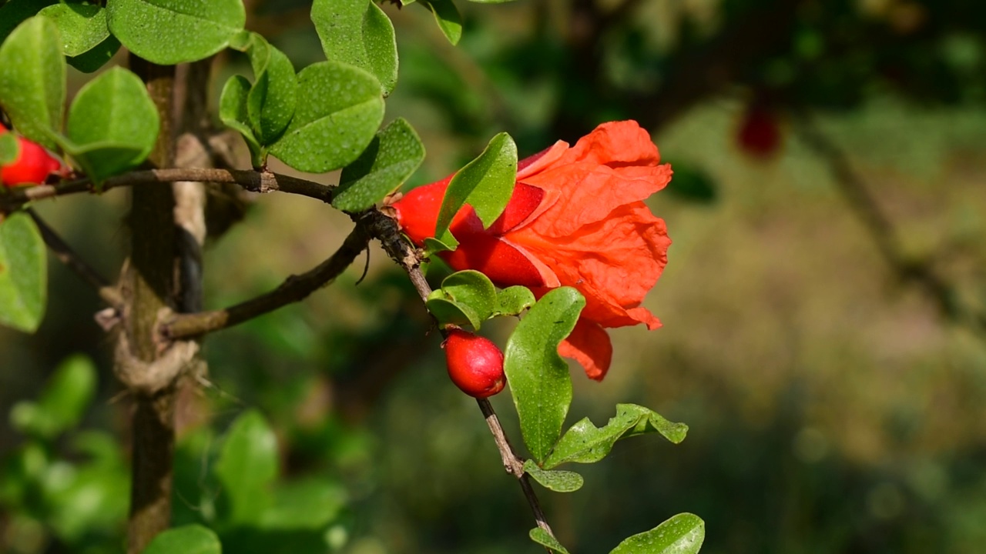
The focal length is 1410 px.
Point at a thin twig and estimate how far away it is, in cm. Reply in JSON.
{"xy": [271, 297], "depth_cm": 30.7}
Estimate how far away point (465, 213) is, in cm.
28.0
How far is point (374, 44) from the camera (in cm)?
27.7
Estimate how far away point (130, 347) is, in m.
0.335
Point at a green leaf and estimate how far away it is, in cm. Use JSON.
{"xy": [541, 368], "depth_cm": 27.7}
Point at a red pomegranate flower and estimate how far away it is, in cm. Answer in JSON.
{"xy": [568, 231], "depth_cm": 28.8}
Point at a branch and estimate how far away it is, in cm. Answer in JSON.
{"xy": [422, 287], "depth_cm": 27.2}
